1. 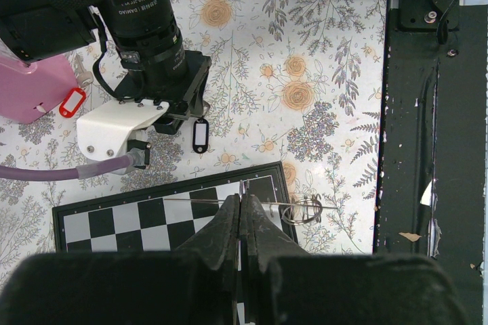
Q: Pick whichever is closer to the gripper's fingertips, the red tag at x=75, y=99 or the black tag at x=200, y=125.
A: black tag
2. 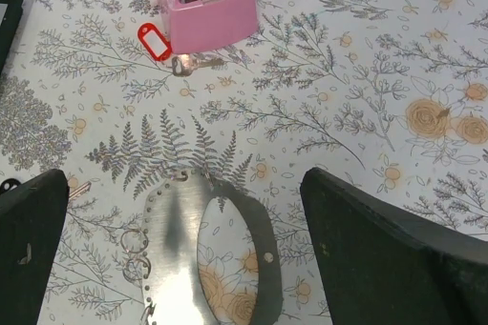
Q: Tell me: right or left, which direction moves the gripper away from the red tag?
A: right
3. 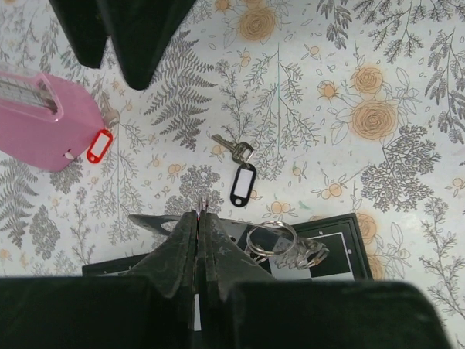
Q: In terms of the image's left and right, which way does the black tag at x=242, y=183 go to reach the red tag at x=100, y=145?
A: left
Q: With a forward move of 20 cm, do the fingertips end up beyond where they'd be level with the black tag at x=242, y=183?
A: Yes
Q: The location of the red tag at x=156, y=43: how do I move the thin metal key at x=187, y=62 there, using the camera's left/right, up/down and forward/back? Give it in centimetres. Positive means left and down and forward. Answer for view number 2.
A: 3.2, -2.1, 0.6
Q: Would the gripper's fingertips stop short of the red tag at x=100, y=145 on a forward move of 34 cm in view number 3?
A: No
